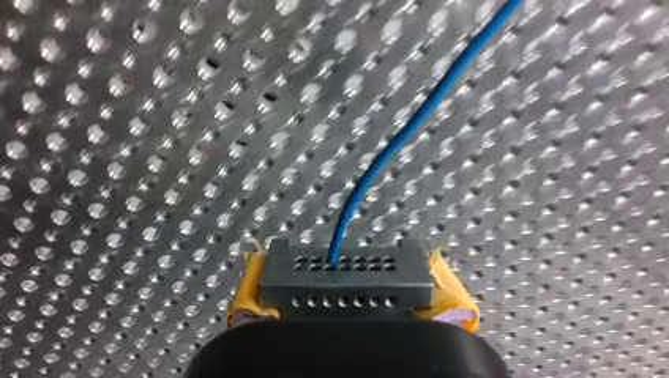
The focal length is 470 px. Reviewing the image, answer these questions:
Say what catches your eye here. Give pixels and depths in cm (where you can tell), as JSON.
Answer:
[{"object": "grey block", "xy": [347, 279], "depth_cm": 11.5}, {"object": "perforated table", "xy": [119, 118], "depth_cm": 21.7}, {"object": "blue cable", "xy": [395, 148]}]

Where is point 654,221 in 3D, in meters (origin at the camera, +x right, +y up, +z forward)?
(0.177, -0.011, 0.266)

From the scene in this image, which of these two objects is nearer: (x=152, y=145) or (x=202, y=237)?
(x=152, y=145)

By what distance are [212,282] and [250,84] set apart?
124 mm

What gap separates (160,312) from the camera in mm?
290

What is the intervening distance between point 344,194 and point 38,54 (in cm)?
14.9

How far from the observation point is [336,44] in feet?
0.666

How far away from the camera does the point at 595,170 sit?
24.6 cm

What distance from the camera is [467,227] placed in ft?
0.862

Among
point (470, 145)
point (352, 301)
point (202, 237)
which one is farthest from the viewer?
point (202, 237)

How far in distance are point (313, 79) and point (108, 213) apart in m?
0.127

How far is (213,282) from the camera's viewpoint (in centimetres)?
27.6

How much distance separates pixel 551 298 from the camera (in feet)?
0.978

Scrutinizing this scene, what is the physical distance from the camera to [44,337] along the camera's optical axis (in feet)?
0.961

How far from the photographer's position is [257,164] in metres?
0.234

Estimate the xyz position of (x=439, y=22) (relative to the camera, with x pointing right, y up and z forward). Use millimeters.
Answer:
(43, 76, 201)

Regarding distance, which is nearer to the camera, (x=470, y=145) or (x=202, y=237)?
(x=470, y=145)

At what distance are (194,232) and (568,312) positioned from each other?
236mm
